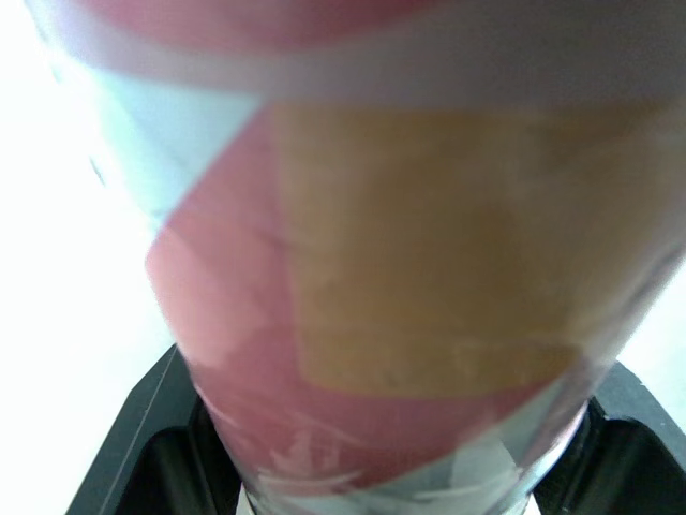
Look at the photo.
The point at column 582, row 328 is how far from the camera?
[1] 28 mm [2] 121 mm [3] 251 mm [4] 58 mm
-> [4] 58 mm
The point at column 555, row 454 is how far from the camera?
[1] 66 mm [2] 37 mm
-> [1] 66 mm
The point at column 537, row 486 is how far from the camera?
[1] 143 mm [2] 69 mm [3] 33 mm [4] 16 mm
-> [2] 69 mm
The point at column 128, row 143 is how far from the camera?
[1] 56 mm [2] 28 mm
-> [1] 56 mm
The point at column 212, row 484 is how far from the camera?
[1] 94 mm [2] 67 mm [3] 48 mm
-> [2] 67 mm
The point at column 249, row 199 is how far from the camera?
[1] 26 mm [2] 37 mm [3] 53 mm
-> [3] 53 mm
